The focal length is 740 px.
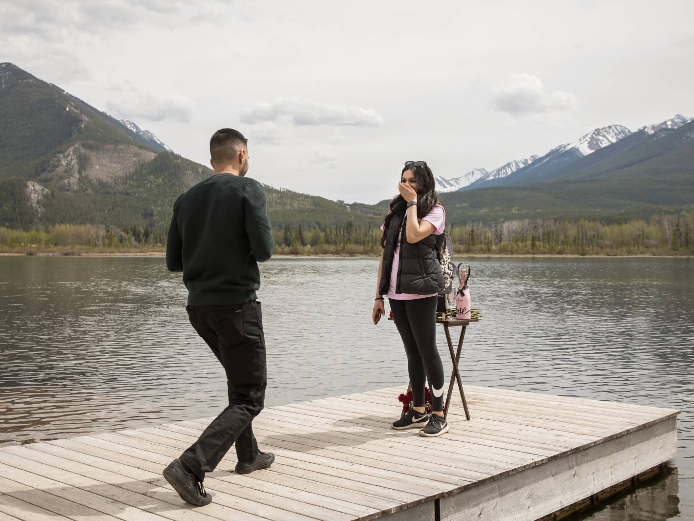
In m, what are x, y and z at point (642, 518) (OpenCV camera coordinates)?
(3.13, 2.73, 7.89)

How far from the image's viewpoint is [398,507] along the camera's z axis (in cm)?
515

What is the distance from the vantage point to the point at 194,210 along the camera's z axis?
5.21 m

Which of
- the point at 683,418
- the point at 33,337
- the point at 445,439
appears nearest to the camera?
the point at 445,439

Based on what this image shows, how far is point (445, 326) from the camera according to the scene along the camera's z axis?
7826 millimetres

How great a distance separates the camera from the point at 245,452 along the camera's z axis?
5859mm

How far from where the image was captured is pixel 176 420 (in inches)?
517

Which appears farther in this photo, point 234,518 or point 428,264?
point 428,264

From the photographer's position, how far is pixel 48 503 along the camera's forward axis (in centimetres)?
512

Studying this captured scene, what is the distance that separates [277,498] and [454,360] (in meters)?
3.13

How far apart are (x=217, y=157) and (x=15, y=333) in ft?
79.8

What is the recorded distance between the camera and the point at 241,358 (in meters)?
5.23

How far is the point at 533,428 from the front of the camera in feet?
25.4

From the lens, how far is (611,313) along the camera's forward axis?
118 feet

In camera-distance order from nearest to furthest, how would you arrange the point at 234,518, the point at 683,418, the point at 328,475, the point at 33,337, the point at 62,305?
1. the point at 234,518
2. the point at 328,475
3. the point at 683,418
4. the point at 33,337
5. the point at 62,305

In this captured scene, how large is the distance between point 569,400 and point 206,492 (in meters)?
5.81

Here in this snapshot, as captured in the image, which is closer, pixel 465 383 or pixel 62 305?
pixel 465 383

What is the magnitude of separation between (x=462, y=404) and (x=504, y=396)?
3.67 ft

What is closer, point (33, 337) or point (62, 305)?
point (33, 337)

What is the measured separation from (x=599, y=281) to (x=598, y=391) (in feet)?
171

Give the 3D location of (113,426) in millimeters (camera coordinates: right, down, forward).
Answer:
(-4011, 2851, 12634)

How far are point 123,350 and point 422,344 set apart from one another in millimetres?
17656

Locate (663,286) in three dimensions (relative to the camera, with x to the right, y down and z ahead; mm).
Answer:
(24607, 1991, 57890)
